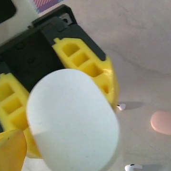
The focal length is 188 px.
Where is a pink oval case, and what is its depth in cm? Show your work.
Pixel: (166, 123)
Opposite edges: (163, 134), (169, 112)
Apparent size = sqrt((169 - 163)^2 + (134 - 112)^2) = 23 px
Real size ≈ 4.4 cm
Distance = focal length * real size / apparent size = 188 * 4.4 / 23 = 36.0 cm
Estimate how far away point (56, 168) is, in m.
0.08
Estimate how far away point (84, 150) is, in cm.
8.2
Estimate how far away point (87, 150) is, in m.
0.08
